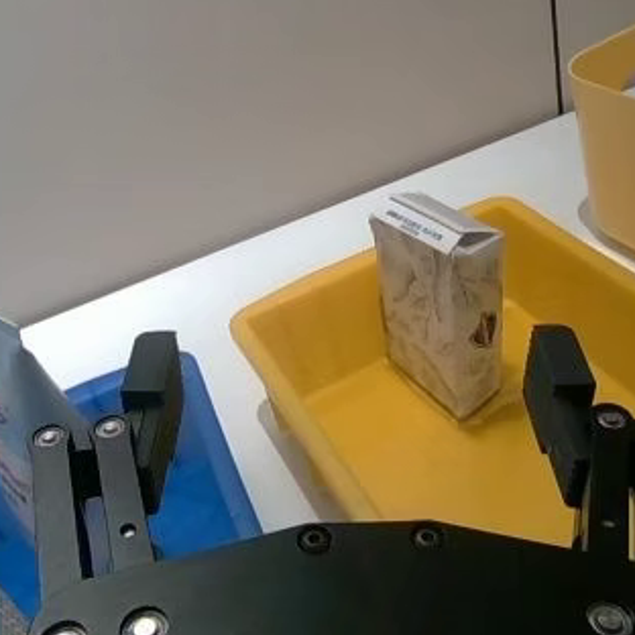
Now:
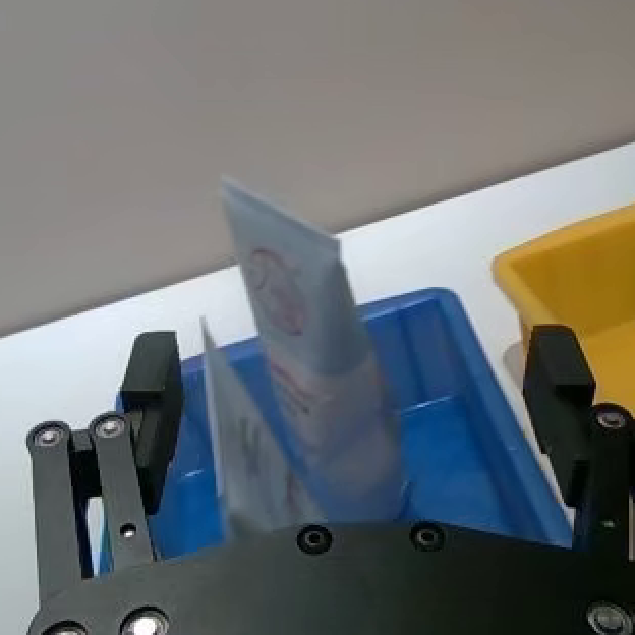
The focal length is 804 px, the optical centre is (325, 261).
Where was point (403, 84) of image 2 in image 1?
[149, 145]
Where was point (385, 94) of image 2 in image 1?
[131, 156]
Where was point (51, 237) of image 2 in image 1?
out of view
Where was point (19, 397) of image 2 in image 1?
out of view
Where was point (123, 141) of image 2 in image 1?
out of view
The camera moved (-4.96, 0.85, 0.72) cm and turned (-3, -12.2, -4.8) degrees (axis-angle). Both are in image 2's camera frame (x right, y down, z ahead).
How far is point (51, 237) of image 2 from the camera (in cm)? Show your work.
Same point in image 1: out of view, so can't triangulate
Estimated depth ≈ 54.1 cm
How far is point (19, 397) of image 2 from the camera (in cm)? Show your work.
Same point in image 1: out of view, so can't triangulate
Estimated depth ≈ 53.1 cm
